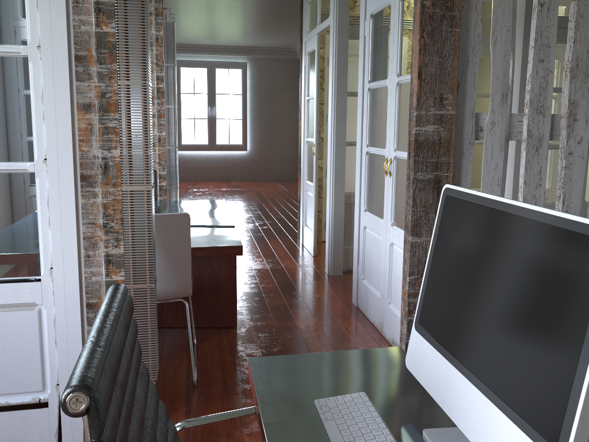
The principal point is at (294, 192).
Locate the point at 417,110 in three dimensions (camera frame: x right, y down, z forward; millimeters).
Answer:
(503, -333, 2078)

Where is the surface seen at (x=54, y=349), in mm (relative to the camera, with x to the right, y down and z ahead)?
(-960, 627, 2040)

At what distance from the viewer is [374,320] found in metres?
3.41

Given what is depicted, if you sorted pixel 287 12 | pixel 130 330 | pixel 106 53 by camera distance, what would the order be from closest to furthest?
pixel 130 330 < pixel 106 53 < pixel 287 12

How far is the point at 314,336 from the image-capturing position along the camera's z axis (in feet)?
10.6

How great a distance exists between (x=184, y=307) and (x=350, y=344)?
43.1 inches

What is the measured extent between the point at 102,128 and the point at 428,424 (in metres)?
1.53

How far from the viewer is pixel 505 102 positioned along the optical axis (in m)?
2.20

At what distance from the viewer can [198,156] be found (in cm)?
1155

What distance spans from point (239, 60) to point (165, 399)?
9809mm

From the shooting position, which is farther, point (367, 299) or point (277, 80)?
point (277, 80)

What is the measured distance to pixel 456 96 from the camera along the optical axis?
210 cm

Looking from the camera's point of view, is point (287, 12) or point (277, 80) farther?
point (277, 80)

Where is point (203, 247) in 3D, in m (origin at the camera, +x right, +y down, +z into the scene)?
(-0.50, 0.31, 2.81)

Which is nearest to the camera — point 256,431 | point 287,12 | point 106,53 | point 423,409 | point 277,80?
point 423,409

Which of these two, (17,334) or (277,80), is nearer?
(17,334)

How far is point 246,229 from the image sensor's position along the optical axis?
6411 millimetres

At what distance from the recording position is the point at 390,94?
120 inches

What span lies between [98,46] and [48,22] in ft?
0.64

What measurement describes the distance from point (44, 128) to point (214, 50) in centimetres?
978

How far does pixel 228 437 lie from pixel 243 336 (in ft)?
3.42

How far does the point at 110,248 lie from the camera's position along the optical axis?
2.01m

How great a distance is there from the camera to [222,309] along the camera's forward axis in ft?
10.9
